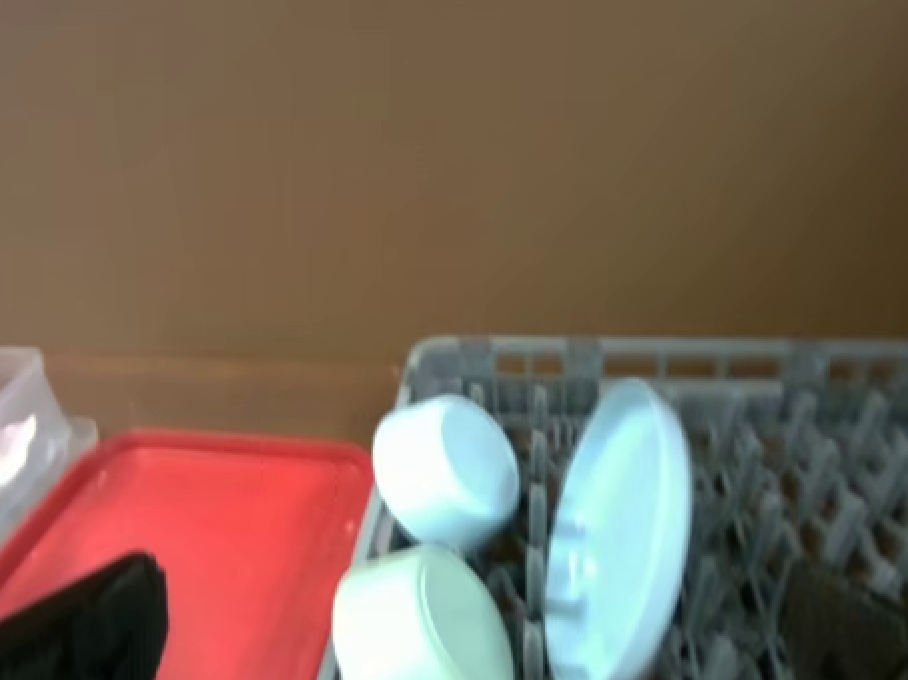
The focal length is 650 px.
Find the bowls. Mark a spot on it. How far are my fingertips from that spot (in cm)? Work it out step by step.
Where the fingertips would meet: pixel (471, 586), depth: about 9.5 cm
Bowls: pixel (446, 471), depth: about 43.1 cm
Ahead = object depth - fingertip depth = 43.1 - 9.5 = 33.6 cm
Right of the fingertips: about -1.8 cm
Down from the fingertips: about 4.7 cm
Straight-line distance = sqrt(ahead^2 + right^2 + down^2) = sqrt(33.6^2 + (-1.8)^2 + 4.7^2) = 34.0 cm
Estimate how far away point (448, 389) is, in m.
0.580
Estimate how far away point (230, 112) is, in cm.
57.8
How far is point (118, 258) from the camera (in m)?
0.681
